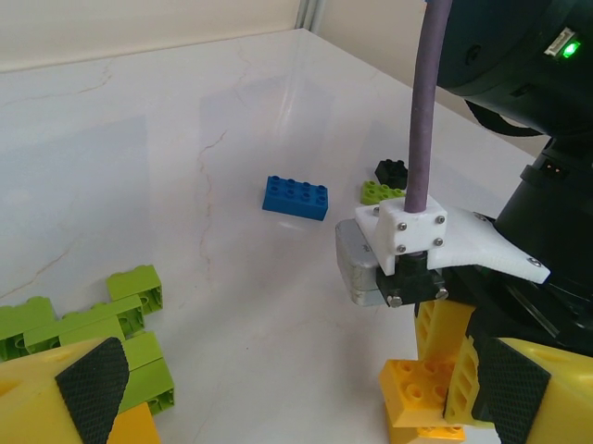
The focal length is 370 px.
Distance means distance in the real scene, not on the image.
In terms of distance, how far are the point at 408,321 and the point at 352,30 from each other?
2.155ft

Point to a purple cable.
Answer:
(426,103)

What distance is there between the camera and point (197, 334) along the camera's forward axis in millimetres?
261

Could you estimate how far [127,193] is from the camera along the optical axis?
0.336 metres

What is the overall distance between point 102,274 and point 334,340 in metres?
0.185

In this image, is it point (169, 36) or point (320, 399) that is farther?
point (169, 36)

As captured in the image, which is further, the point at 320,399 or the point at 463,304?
the point at 320,399

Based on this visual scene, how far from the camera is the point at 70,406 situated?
0.239ft

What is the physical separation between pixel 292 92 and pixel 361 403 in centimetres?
44.4

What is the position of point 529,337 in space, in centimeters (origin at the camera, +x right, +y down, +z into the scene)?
(9.3, 4.6, 14.4)

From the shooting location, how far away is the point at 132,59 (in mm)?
509

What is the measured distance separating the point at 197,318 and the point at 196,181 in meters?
0.154

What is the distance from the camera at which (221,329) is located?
0.268 m

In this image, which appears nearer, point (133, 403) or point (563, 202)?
point (563, 202)

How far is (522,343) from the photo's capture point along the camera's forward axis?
8.5 centimetres

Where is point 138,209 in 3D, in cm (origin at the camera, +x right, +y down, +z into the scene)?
(-14.3, -1.1, 32.7)

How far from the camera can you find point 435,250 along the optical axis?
13.6 cm

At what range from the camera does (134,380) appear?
20.1cm
